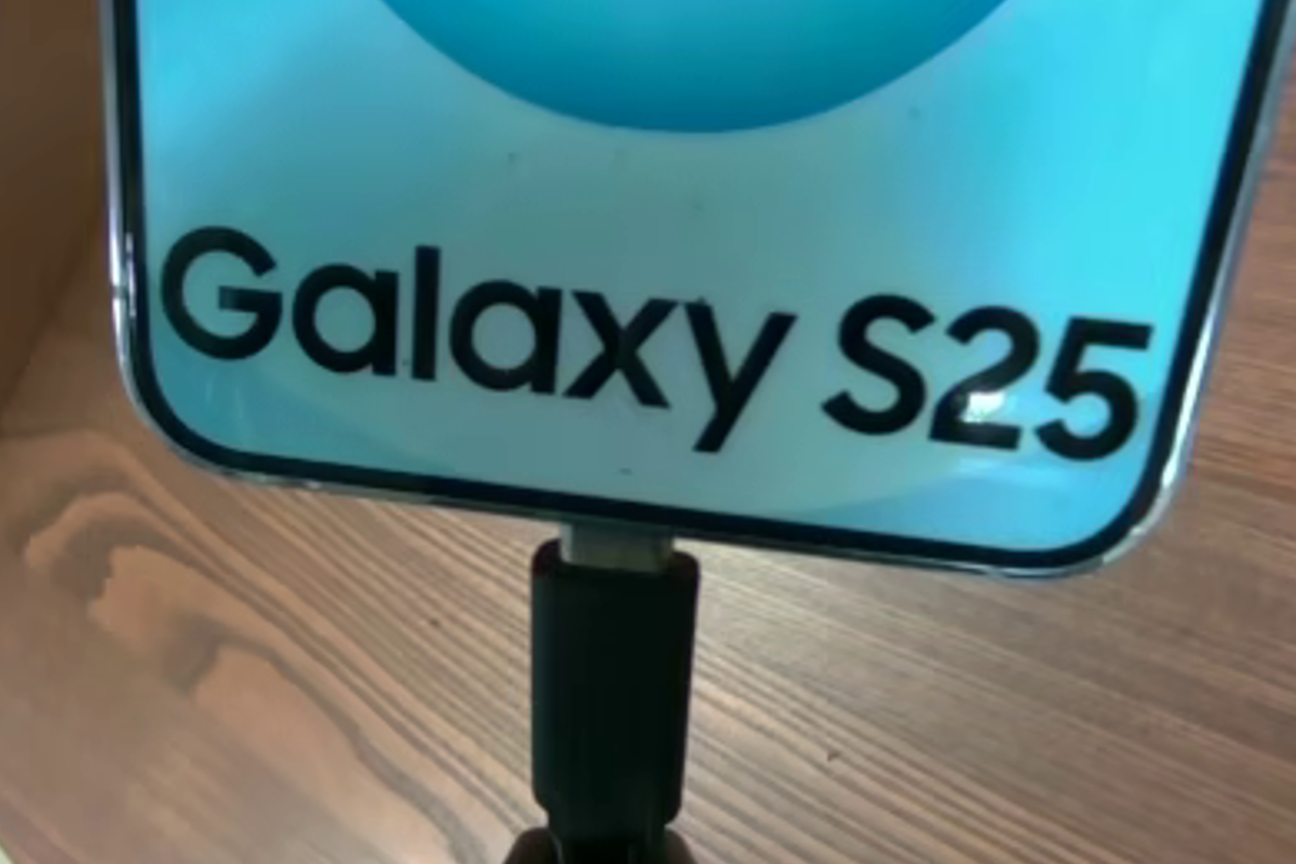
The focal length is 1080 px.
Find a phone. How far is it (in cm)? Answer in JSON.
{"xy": [676, 204], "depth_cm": 7.1}
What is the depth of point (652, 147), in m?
0.071
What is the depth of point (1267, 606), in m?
0.328
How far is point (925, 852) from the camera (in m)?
0.358
